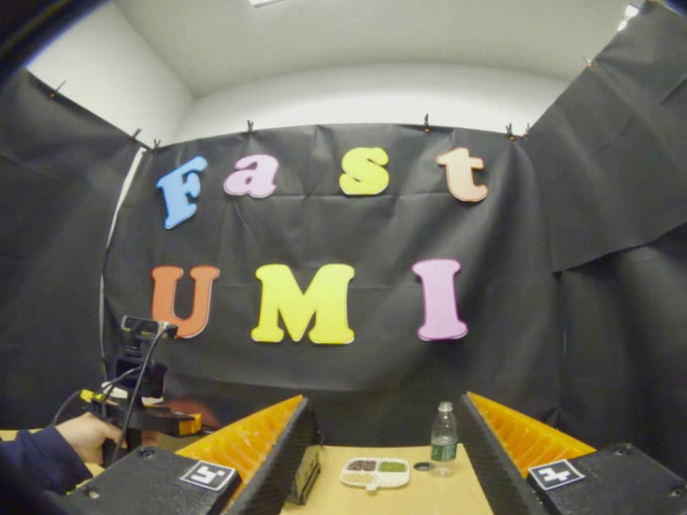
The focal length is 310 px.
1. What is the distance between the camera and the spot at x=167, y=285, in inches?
41.6 inches
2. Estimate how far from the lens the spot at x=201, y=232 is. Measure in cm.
111.9 centimeters
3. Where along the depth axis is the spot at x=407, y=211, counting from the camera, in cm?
104.7 centimeters
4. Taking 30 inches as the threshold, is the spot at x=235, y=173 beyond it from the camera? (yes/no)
Yes
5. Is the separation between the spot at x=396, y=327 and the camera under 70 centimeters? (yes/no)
No
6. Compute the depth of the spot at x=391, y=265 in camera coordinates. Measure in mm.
993 millimeters
